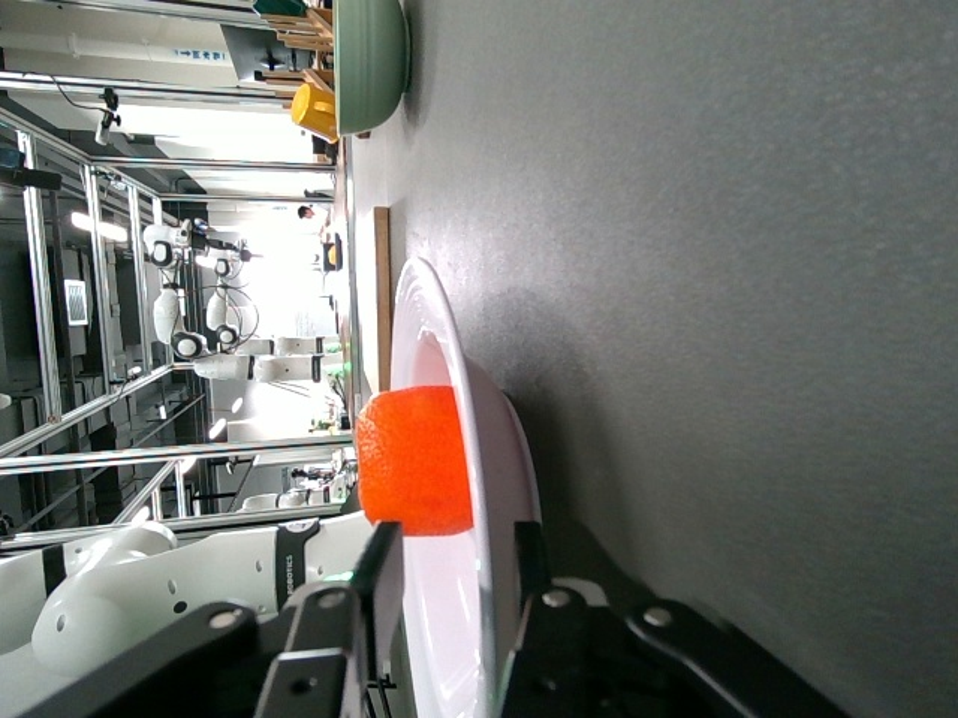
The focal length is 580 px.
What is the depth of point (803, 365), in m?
0.089
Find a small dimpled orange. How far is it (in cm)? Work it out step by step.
Position in the image: (413, 477)
Edge pixels: (403, 389), (419, 534)
Span in the image = √((419 - 403)² + (534 - 389)²) = 146 px
Real span ≈ 5.7 cm
Distance = focal length × real span / span in the image = 580 × 5.7 / 146 = 22.6 cm
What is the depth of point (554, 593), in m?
0.123
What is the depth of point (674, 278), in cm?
12.1
